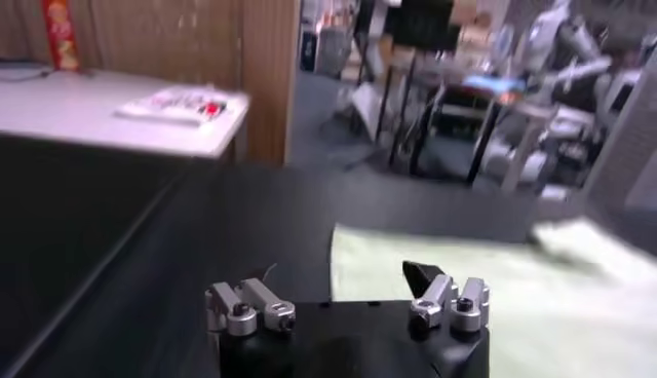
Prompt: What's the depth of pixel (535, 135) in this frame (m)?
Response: Around 1.711 m.

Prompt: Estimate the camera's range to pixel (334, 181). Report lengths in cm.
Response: Around 61.3 cm.

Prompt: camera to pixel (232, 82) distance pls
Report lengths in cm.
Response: Around 131.6 cm.

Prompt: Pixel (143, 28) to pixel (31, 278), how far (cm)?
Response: Around 113.3 cm.

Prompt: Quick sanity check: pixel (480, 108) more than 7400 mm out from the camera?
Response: No.

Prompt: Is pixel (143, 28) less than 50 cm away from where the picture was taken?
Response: No.

